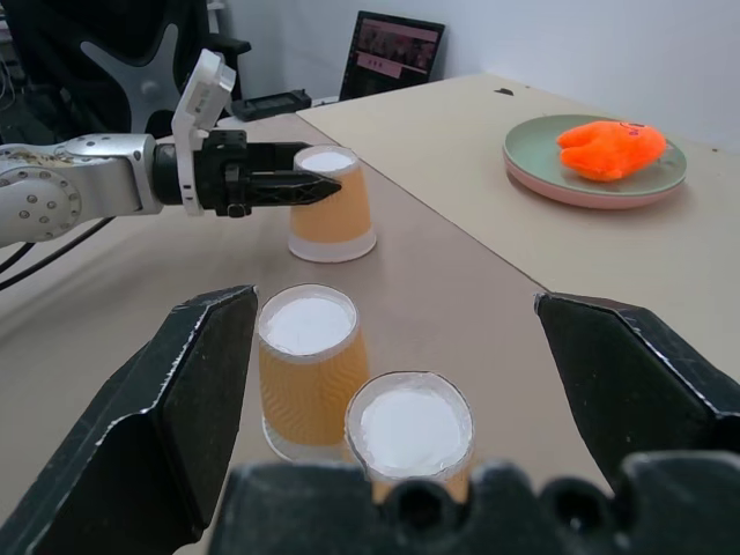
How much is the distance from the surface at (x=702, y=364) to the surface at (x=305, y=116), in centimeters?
Approximately 72.3 cm.
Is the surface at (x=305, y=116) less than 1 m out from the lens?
Yes.
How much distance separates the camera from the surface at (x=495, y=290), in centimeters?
Approximately 37.9 cm.
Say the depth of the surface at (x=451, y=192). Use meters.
Approximately 0.514 m.
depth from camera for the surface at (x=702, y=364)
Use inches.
Approximately 2.5 in.
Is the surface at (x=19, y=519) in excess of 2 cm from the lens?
Yes.
